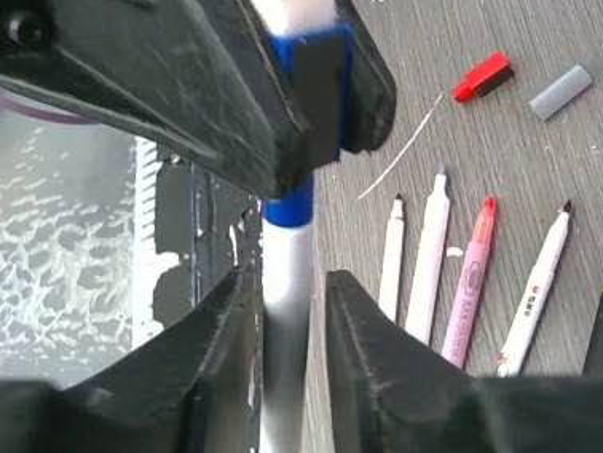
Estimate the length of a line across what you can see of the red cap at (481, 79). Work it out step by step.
Actual size ≈ 3.4 cm
Opposite edges: (454, 98), (508, 62)
Size in pixels = √((508 − 454)² + (98 − 62)²) = 65 px
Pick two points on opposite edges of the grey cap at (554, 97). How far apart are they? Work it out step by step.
Actual size ≈ 3.0 cm
Opposite edges: (536, 112), (586, 72)
Size in pixels = √((586 − 536)² + (112 − 72)²) = 64 px
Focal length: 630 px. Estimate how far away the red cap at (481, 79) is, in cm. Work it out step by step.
Depth = focal length × actual size / size in pixels = 630 × 3.4 / 65 = 33.0 cm
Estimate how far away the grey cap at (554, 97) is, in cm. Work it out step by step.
Depth = focal length × actual size / size in pixels = 630 × 3.0 / 64 = 29.5 cm
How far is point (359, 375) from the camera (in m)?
0.086
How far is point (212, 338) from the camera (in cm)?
9.9
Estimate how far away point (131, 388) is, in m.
0.077
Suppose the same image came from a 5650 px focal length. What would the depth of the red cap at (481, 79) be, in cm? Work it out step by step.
Depth = focal length × actual size / size in pixels = 5650 × 3.4 / 65 = 295.5 cm
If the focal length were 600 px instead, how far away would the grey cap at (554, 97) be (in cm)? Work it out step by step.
Depth = focal length × actual size / size in pixels = 600 × 3.0 / 64 = 28.1 cm
